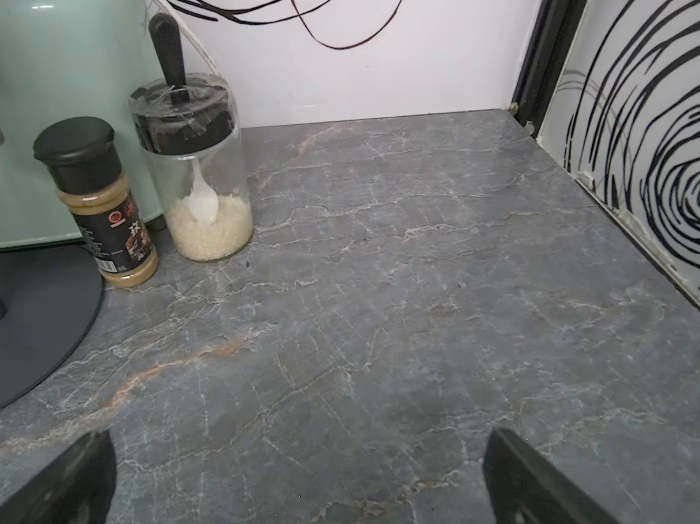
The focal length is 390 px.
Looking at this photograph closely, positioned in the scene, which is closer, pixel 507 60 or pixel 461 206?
pixel 461 206

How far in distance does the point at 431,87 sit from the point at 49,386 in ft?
1.477

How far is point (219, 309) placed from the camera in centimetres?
24.9

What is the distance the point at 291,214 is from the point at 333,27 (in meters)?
0.218

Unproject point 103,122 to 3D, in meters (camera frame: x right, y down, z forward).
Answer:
(-0.142, -0.075, 0.201)

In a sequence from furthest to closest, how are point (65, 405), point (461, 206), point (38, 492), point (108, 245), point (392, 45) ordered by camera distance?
1. point (392, 45)
2. point (461, 206)
3. point (108, 245)
4. point (65, 405)
5. point (38, 492)

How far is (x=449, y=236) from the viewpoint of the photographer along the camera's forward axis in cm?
30.7

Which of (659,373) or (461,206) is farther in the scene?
(461,206)

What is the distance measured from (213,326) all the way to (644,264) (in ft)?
0.958

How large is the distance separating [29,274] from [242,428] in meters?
0.198

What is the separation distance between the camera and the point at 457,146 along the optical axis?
39.6 centimetres

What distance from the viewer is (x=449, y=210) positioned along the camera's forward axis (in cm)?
32.9

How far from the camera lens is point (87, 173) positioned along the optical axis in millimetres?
194

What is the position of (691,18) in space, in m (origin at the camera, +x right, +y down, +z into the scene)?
(0.250, -0.170, 0.312)

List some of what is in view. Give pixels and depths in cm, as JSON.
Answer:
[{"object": "mint toaster", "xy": [68, 53], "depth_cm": 19.4}]

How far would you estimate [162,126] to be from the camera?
0.671 ft

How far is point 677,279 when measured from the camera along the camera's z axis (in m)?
0.349

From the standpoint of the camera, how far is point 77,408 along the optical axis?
0.658 ft
